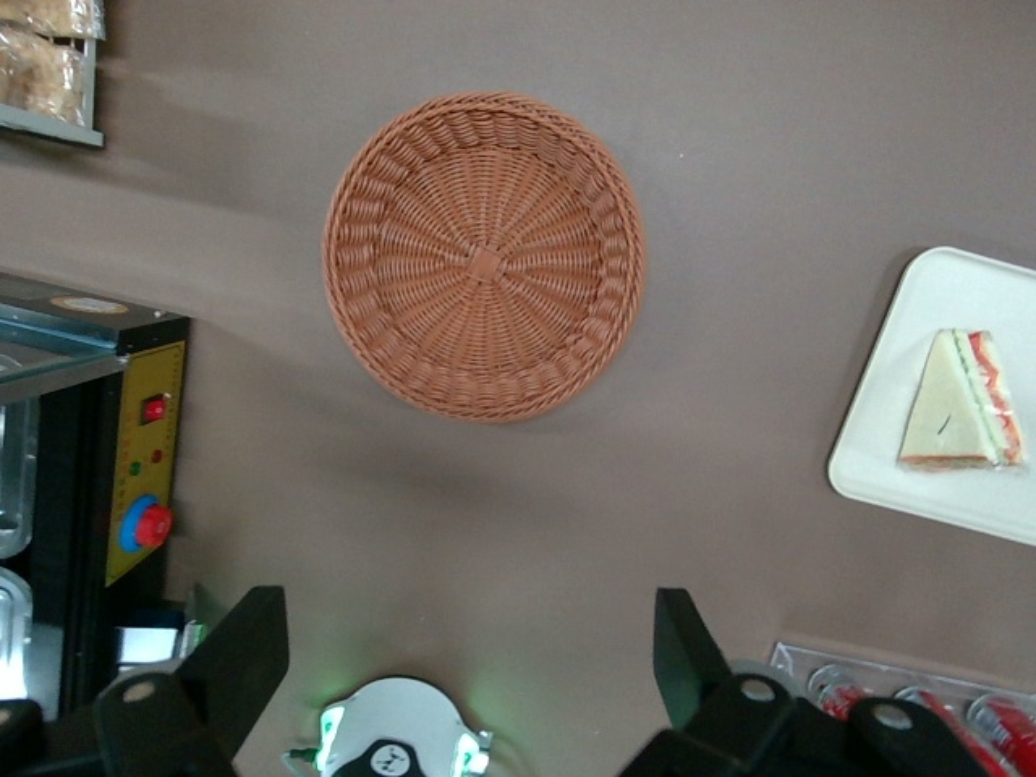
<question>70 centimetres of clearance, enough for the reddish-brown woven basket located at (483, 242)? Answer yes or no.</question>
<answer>Yes</answer>
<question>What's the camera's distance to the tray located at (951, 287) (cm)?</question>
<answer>61.0 centimetres</answer>
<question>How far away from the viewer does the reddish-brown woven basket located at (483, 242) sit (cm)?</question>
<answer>60.3 centimetres</answer>
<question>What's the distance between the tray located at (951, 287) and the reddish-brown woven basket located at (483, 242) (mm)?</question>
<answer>459 millimetres</answer>
